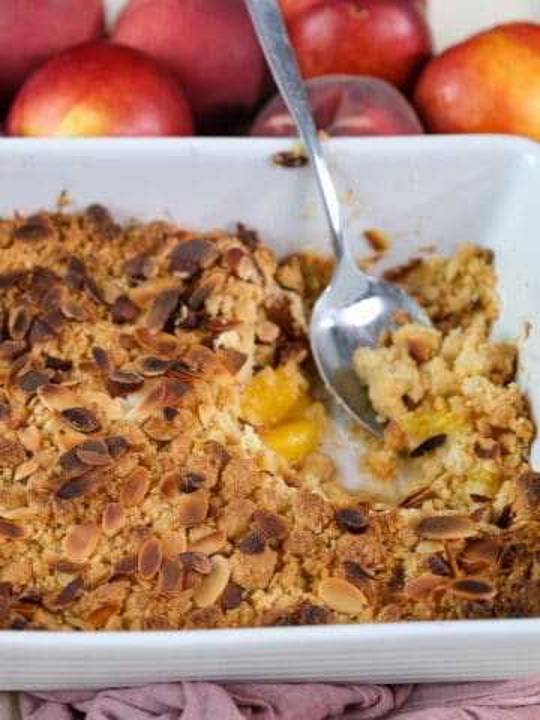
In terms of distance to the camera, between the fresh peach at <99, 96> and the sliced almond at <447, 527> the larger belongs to the fresh peach.
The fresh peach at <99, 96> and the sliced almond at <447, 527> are 8.9 inches apart.
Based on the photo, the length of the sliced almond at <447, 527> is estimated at 0.8 inches.
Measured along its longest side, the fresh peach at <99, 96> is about 2.5 inches.
